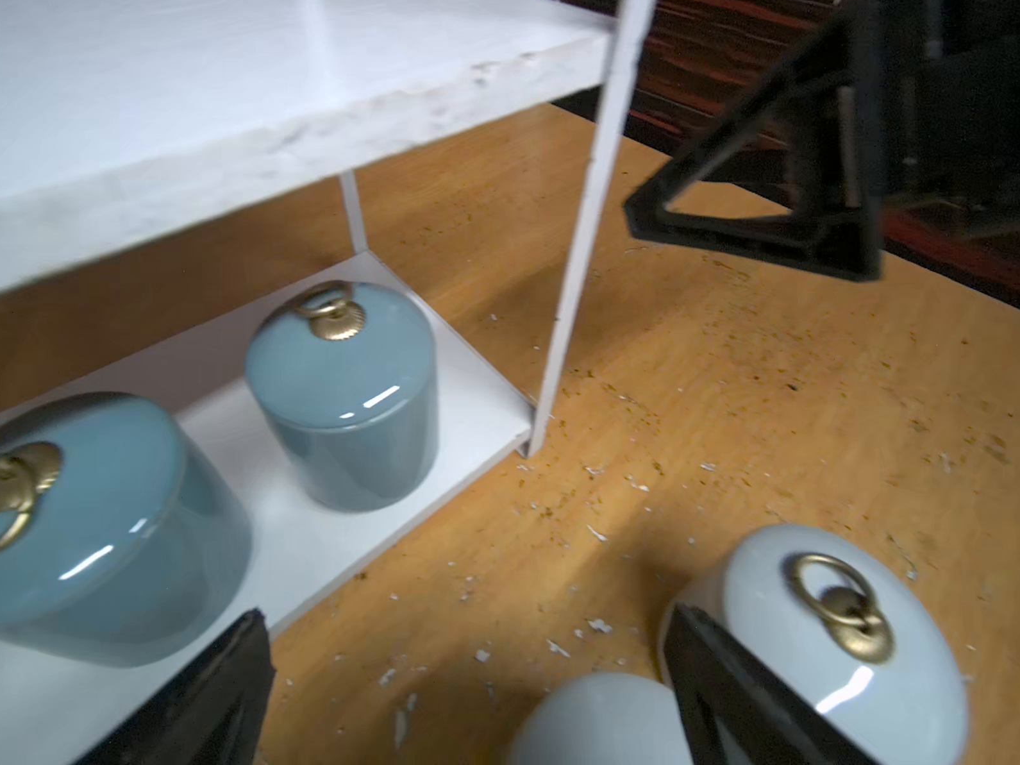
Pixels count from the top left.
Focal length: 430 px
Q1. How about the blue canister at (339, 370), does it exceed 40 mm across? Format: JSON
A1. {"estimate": true}

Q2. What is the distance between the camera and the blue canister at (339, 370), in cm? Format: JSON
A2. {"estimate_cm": 15.5}

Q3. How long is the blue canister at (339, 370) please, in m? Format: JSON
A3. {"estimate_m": 0.097}

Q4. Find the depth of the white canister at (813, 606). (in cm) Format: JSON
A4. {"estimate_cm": 14.1}

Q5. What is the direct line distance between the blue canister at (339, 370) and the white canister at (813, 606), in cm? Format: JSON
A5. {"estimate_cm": 17.5}

